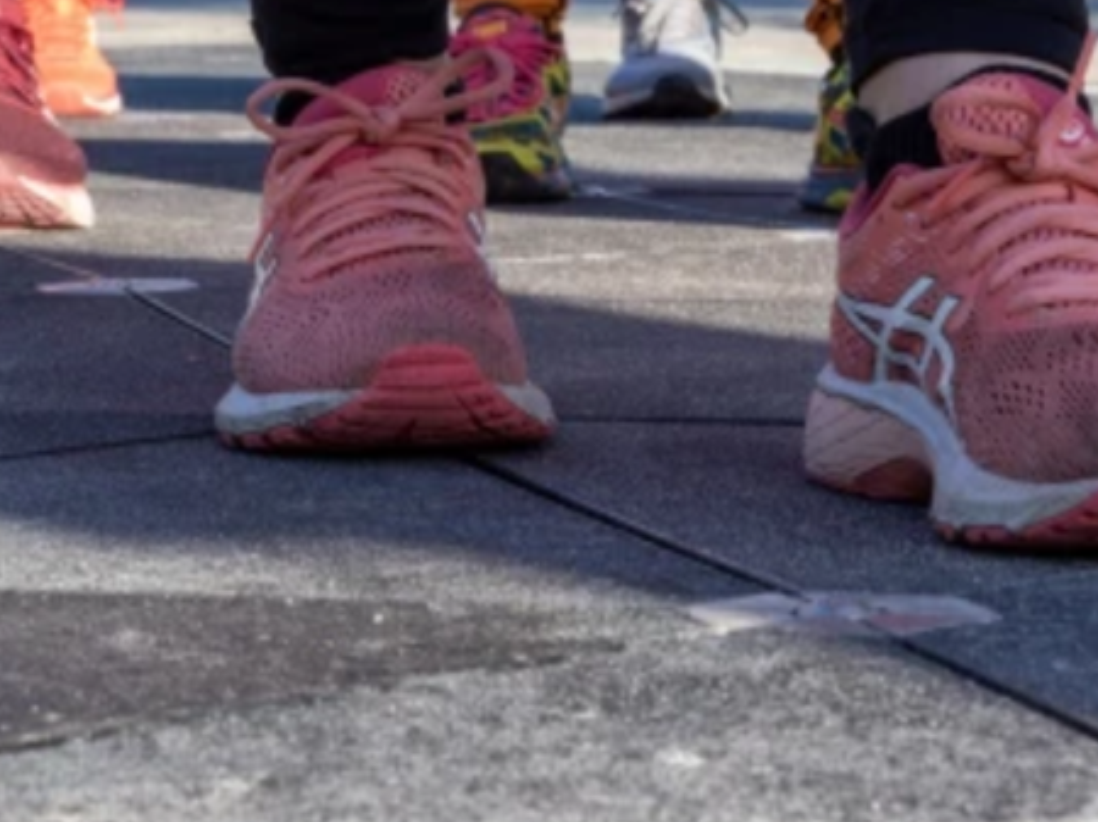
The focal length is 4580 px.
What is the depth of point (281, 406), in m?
1.445
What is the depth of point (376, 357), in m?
1.440
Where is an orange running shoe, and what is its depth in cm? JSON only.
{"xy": [1021, 335], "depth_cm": 133.7}
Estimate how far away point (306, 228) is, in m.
1.513
